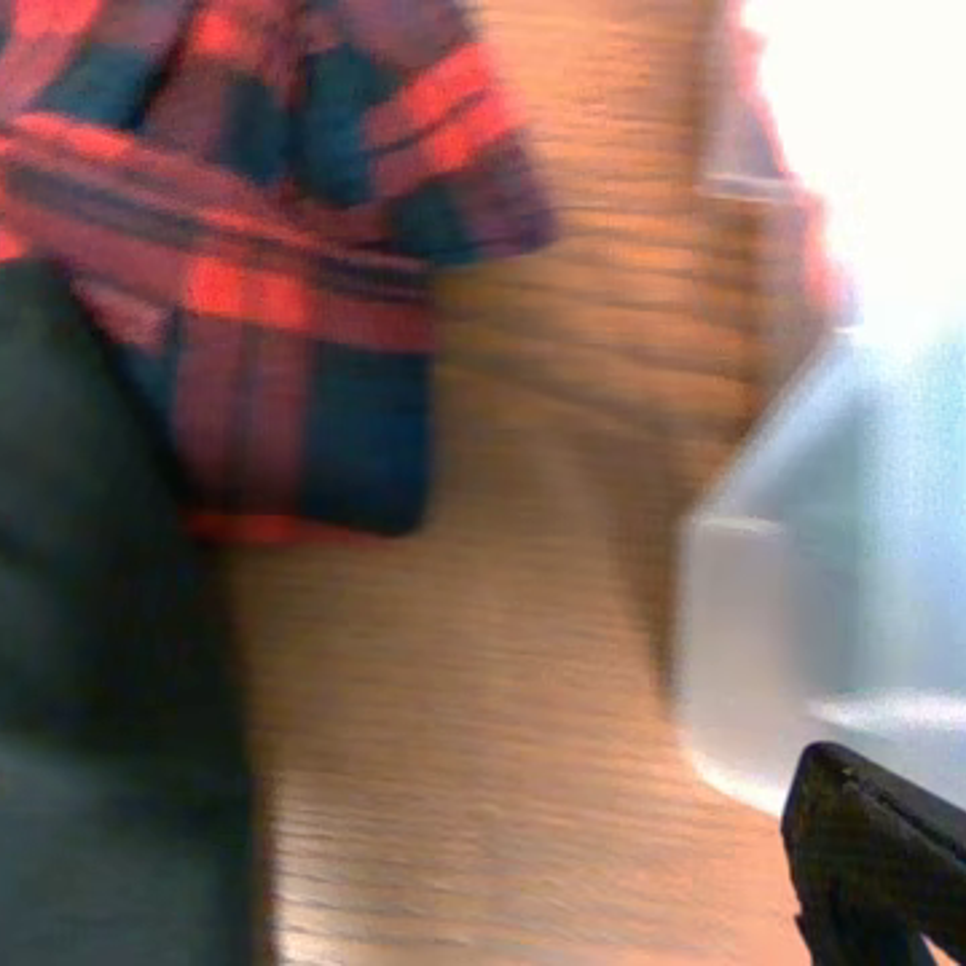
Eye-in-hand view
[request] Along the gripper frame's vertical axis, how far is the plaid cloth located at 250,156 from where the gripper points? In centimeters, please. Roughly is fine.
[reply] Up by 5 cm.
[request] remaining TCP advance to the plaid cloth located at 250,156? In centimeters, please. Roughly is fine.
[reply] 16 cm.
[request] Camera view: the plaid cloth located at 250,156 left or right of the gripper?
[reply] Left.
